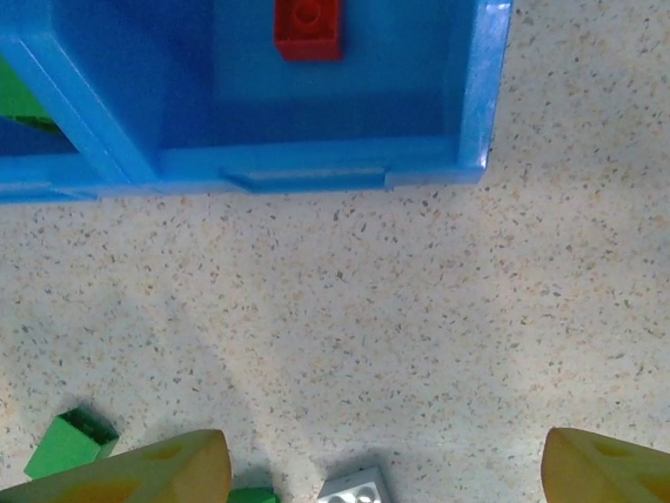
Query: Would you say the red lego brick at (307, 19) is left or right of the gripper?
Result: Left, I think.
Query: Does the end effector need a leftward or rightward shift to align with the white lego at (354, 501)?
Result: Hmm, left.
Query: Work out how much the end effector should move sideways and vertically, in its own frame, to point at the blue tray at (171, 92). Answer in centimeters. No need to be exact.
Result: To center the blue tray at (171, 92) on the tool axis, the gripper moves 10 cm to the left and 6 cm up.
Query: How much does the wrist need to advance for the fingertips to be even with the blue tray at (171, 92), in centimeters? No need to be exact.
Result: 15 cm or so.
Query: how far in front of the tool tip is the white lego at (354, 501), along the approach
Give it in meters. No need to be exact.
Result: Around 0.09 m to go.
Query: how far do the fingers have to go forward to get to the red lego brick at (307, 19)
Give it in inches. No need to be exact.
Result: I'd say 7 in.
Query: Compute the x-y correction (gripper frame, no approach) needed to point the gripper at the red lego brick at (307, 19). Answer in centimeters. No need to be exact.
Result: Go 4 cm to the left and 9 cm up.
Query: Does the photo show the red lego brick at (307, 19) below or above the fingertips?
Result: In the photo, the red lego brick at (307, 19) is above the fingertips.
